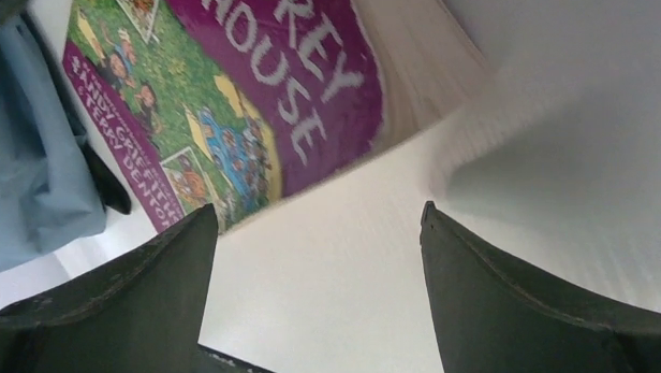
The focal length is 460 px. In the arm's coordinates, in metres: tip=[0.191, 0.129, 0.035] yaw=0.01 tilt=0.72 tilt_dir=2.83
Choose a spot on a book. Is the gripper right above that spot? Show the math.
Book: pixel (269, 54)
Going straight down, the gripper lands at: (372, 167)
Offset right in the picture: about -0.018 m
Offset up in the picture: about 0.050 m
Picture right, in the arm's axes = (cos(yaw), sin(yaw)) = (cos(0.01), sin(0.01)) = (1.000, 0.010)
Picture up, in the arm's axes = (-sin(yaw), cos(yaw)) = (-0.010, 1.000)
Move = offset right * picture right + offset up * picture up = -0.018 * (1.000, 0.010) + 0.050 * (-0.010, 1.000) = (-0.018, 0.050) m
New position = tip + move = (0.191, 0.129) + (-0.018, 0.050) = (0.173, 0.179) m
Length of the move = sqrt((-0.018)^2 + 0.050^2) = 0.053 m
Lined up (within 0.02 m)? 0.053 >= 0.02, so no
